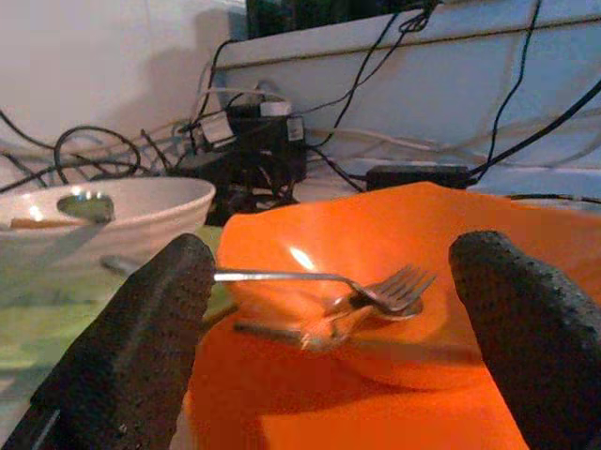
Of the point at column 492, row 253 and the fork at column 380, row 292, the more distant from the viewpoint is the fork at column 380, row 292.
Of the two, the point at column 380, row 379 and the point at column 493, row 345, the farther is the point at column 380, row 379.
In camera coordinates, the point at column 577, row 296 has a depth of 6.5 cm.
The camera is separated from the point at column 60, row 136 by 51.4 cm.
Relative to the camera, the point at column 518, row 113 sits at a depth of 44.2 cm.
